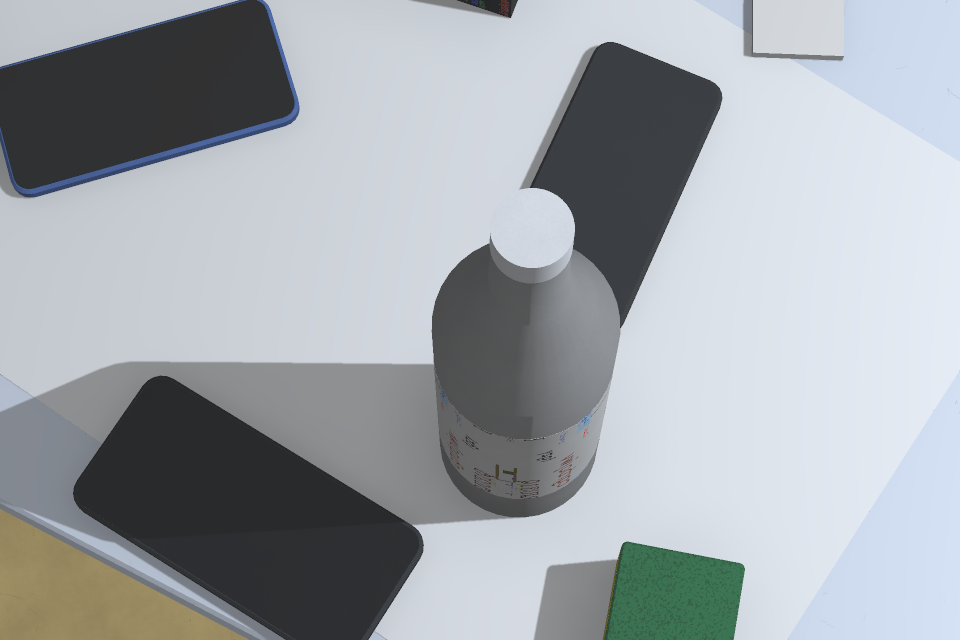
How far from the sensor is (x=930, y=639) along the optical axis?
1029 mm

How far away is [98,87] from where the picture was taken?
3.626ft

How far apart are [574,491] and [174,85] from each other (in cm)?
28.9

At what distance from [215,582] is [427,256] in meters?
0.192

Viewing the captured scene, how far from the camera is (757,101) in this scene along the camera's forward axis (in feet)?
3.647

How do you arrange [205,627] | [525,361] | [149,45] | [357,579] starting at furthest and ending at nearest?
[205,627] > [149,45] > [357,579] > [525,361]

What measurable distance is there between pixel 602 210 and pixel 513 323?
10.52 inches

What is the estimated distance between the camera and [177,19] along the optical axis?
3.663ft

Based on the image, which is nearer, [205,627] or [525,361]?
[525,361]

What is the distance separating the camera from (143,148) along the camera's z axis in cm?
109.5

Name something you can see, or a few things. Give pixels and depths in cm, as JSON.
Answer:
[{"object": "bottle", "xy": [523, 360], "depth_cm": 84.3}]

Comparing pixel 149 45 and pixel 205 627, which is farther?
pixel 205 627

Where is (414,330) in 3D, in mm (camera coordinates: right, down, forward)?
(-32, 5, 1075)

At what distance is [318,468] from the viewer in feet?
3.435

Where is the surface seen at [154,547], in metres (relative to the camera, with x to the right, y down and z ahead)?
(-0.154, 0.107, 1.034)

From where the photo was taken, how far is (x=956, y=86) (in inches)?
43.87

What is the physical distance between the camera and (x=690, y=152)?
1094 mm

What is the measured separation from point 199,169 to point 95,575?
3.170 feet
